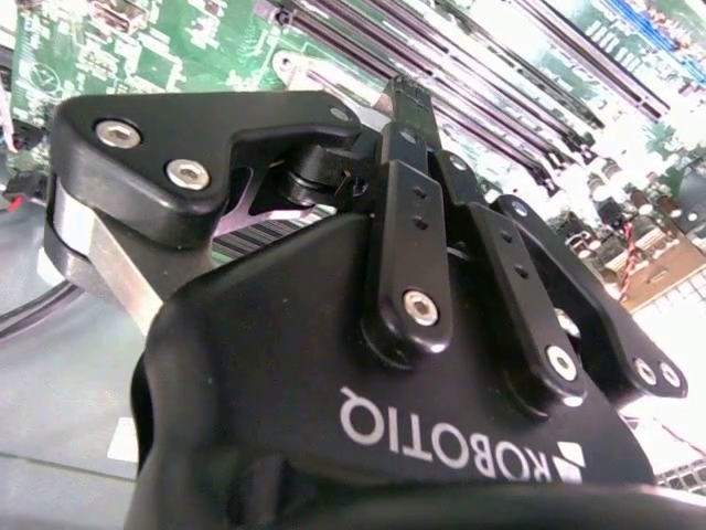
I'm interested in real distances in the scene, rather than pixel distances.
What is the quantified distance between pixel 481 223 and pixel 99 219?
7.2cm

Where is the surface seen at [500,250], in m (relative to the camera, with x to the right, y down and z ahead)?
(0.029, -0.003, 0.086)

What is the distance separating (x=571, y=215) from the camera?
231 mm

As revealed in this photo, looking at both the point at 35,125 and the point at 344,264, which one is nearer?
the point at 344,264

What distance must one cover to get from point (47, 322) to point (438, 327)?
18.4 cm

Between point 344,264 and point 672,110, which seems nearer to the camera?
point 344,264

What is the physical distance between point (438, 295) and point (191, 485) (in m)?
0.043

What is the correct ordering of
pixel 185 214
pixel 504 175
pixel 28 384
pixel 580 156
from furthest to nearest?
pixel 504 175
pixel 580 156
pixel 28 384
pixel 185 214

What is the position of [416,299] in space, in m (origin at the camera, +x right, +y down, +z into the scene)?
(0.010, 0.005, 0.066)

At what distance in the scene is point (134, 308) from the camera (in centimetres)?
7.4

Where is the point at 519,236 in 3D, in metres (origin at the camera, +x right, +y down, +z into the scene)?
(0.036, -0.006, 0.095)

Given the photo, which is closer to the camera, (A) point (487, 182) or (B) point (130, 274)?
(B) point (130, 274)

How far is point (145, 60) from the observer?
17.7cm

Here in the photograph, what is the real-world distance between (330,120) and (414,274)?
5.1 centimetres

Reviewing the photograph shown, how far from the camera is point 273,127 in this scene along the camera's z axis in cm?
9.2

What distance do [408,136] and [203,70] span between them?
111 millimetres

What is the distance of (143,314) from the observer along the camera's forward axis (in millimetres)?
72

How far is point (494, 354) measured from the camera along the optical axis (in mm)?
73

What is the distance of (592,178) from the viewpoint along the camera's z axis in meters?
0.215

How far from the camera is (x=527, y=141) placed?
0.199 metres

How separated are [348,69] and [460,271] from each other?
0.404ft

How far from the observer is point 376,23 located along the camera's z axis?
0.541 ft

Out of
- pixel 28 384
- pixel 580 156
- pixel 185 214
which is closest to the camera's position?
pixel 185 214
